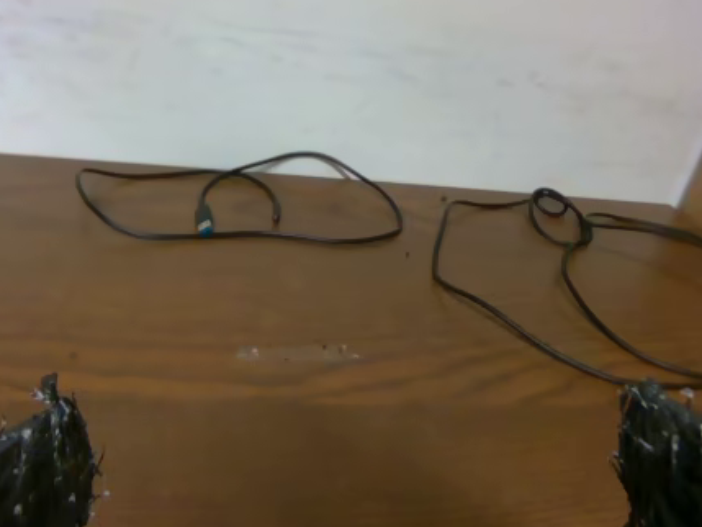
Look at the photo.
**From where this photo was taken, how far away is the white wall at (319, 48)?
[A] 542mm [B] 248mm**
[A]

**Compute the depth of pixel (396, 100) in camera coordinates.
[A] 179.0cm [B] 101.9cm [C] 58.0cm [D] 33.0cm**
[C]

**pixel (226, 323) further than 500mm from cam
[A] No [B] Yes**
[A]

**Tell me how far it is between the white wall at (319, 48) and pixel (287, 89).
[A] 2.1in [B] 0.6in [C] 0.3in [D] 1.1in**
[A]

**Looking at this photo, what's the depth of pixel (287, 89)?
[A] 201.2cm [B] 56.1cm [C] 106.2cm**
[B]

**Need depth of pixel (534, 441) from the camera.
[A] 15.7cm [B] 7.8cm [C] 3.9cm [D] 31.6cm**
[D]

